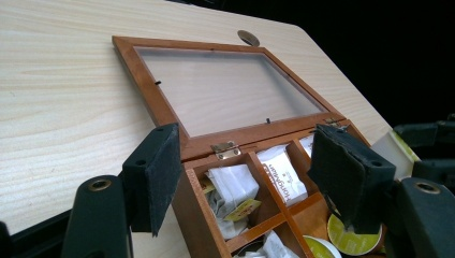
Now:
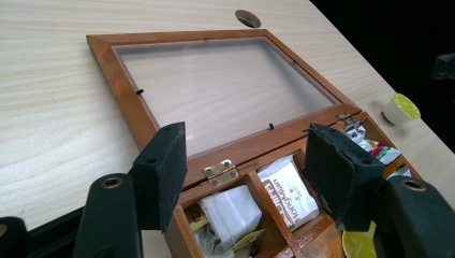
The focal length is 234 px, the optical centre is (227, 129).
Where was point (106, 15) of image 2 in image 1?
[128, 22]
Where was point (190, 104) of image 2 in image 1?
[197, 101]
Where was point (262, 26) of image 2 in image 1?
[260, 45]
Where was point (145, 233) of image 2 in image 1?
hidden
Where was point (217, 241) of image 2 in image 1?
[221, 203]
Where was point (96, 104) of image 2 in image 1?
[117, 92]
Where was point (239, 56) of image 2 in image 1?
[240, 67]
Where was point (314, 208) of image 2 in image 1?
[304, 191]
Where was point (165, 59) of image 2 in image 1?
[177, 63]
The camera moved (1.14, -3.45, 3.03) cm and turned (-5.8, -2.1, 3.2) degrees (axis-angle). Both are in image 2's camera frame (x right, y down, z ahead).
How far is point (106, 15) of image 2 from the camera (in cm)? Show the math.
Match in image 1: (128, 22)
Lens distortion: small
With the camera's turn undone = (128, 22) rotated by (5.8, 2.1, -3.2) degrees = (126, 0)
Disparity in x = 126 - 106 = 20 px
Pixels from centre = 126 - 227 = -101 px
Depth = (focal length * move right - pixels from centre * move ahead) / disparity = (234 * 1.14 - (-101) * 3.03) / 20 = (266.76 - (-306.03)) / 20 = 572.79 / 20 = 28.6 cm
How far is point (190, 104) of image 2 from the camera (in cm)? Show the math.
Match in image 1: (197, 101)
Lens distortion: small
With the camera's turn undone = (197, 101) rotated by (5.8, 2.1, -3.2) degrees = (203, 78)
Disparity in y = 78 - 104 = -26 px
Pixels from centre = 78 - 129 = -51 px
Depth = (focal length * move down - pixels from centre * move ahead) / disparity = (234 * (-3.45) - (-51) * 3.03) / (-26) = (-807.3 - (-154.53)) / (-26) = -652.77 / (-26) = 25.1 cm
